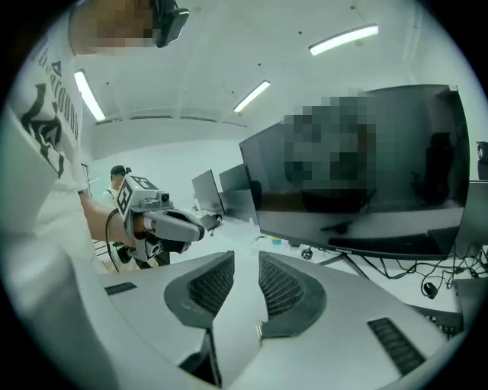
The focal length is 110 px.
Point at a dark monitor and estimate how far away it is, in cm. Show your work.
Pixel: (203, 183)
Endpoints: (201, 175), (212, 212)
Size in the image = √((212 − 201)² + (212 − 175)²) = 39 px
Physical size ≈ 36.1 cm
Depth = focal length × physical size / size in the image = 110 × 36.1 / 39 = 101.8 cm
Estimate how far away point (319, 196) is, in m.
0.26
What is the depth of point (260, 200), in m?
0.42
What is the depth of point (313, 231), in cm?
29.7
